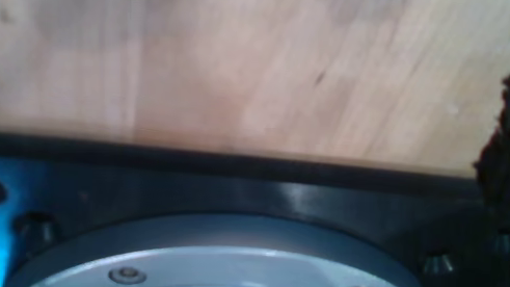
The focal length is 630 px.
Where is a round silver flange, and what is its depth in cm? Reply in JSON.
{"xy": [186, 270], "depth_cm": 14.1}
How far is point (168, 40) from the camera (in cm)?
11.6
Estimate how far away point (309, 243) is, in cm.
13.8
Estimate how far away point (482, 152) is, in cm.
13.7
